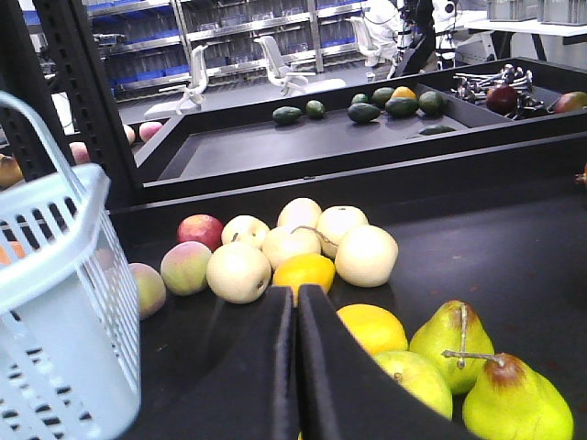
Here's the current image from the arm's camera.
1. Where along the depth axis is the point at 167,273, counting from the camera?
25.0 inches
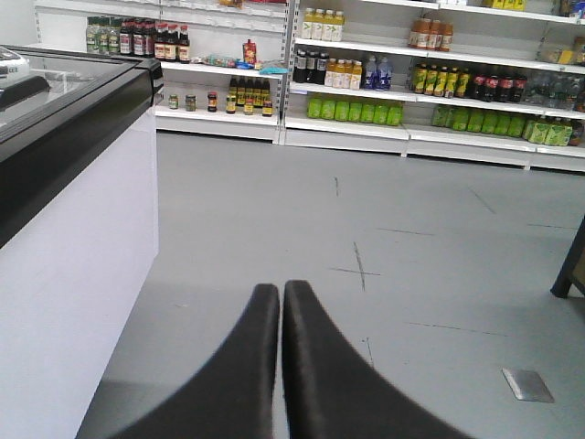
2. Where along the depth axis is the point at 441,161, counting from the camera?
127.6 inches
